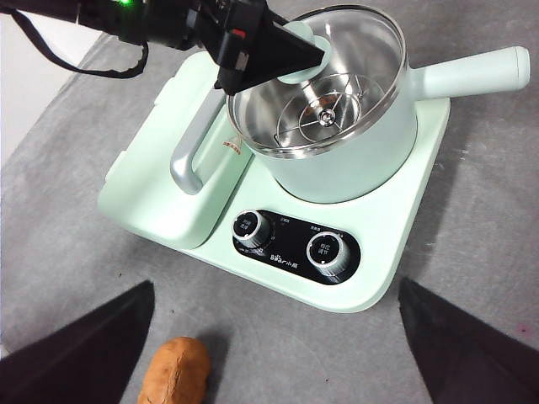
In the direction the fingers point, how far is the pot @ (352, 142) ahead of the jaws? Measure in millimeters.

Still 178 millimeters.

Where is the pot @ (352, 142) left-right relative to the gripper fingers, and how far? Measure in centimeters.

That's 5.7 centimeters to the right.

